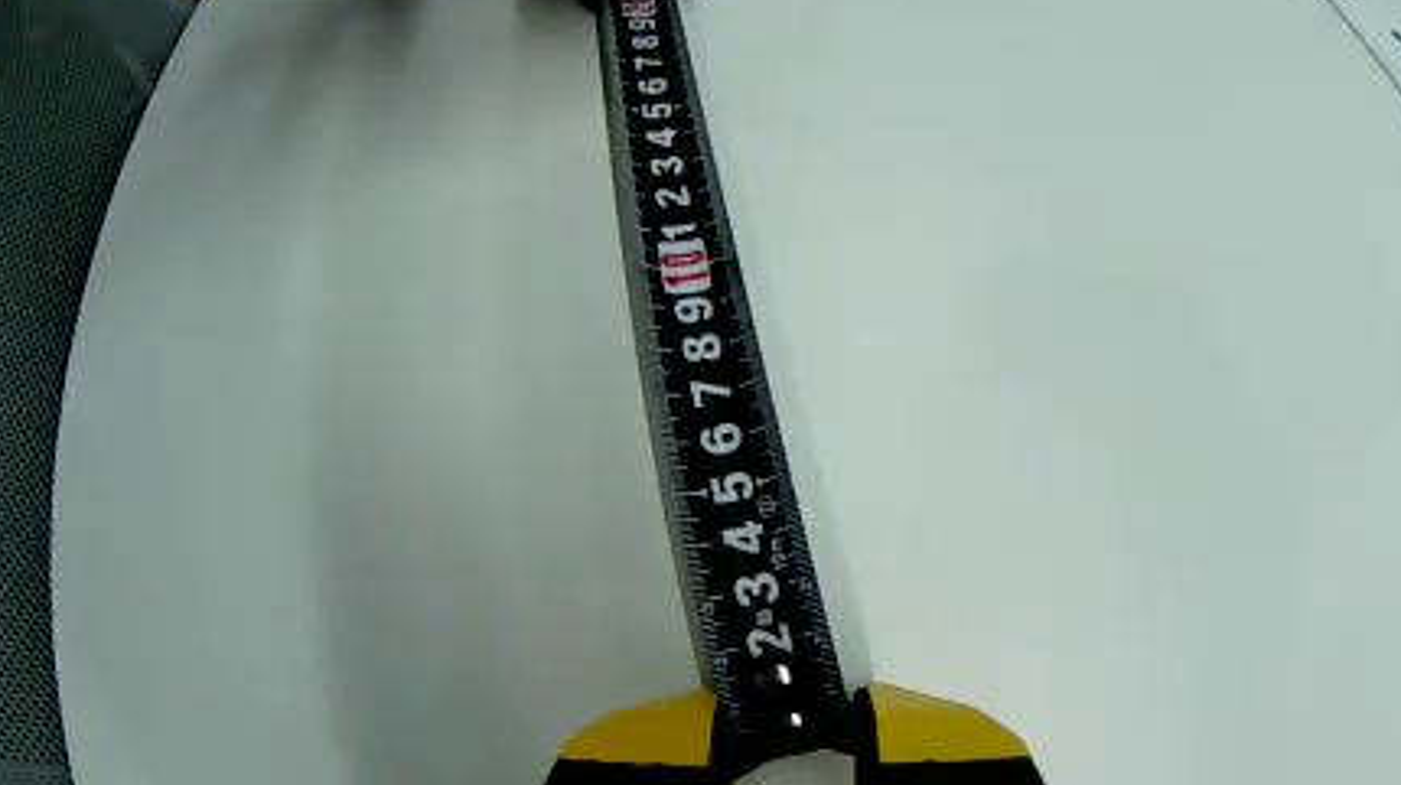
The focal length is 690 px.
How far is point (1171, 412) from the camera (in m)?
0.150
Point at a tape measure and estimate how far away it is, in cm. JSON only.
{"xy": [751, 591], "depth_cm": 11.3}
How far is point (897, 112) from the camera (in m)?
0.184
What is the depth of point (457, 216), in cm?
17.1
